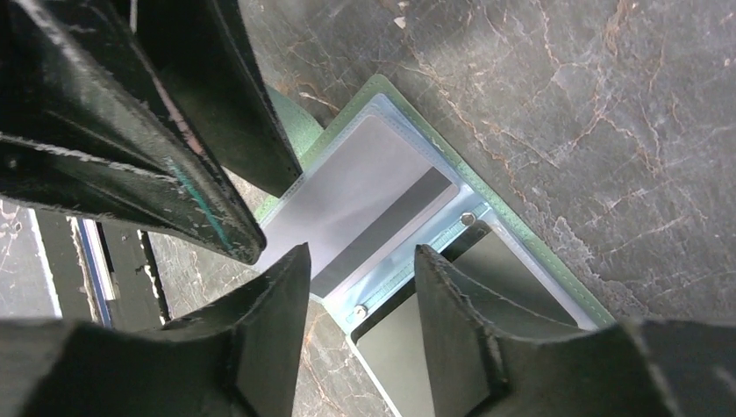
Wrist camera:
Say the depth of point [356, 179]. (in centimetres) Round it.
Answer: 18
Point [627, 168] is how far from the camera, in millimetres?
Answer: 144
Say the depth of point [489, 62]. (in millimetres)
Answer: 161
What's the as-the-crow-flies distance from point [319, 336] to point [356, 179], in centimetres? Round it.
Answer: 9
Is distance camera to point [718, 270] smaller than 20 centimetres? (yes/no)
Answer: yes
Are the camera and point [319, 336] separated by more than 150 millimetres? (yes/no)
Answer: yes
